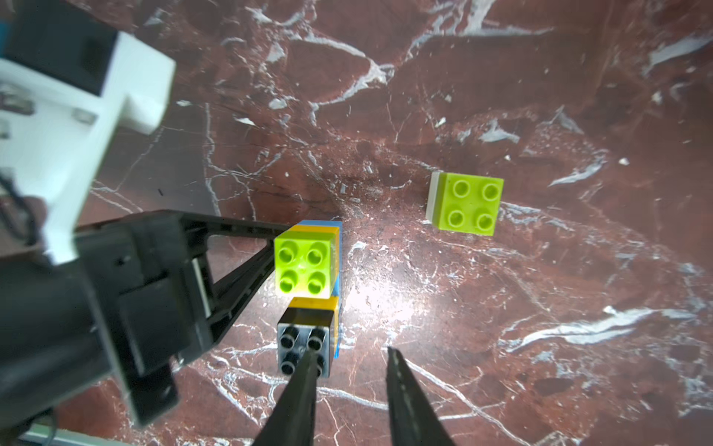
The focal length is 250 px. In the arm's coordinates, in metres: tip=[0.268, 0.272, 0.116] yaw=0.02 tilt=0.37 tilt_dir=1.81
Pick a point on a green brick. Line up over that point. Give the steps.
Green brick: pixel (466, 205)
Going straight down, the gripper lands at: (364, 273)
Offset right in the image ≈ 0.061 m
Offset up in the image ≈ 0.053 m
Image right, in the arm's axes = (cos(yaw), sin(yaw)) = (cos(0.02), sin(0.02)) = (1.000, 0.020)
Image up, in the arm's axes = (-sin(yaw), cos(yaw)) = (-0.020, 1.000)
Move = offset right · image right + offset up · image up = 0.061 · (1.000, 0.020) + 0.053 · (-0.020, 1.000) = (0.060, 0.054) m
Goal = tip + move = (0.268, 0.272) + (0.060, 0.054) = (0.328, 0.326) m
Distance to move = √(0.060² + 0.054²) = 0.081 m
Lined up to begin with (within 0.02 m)? 0.081 ≥ 0.02, so no
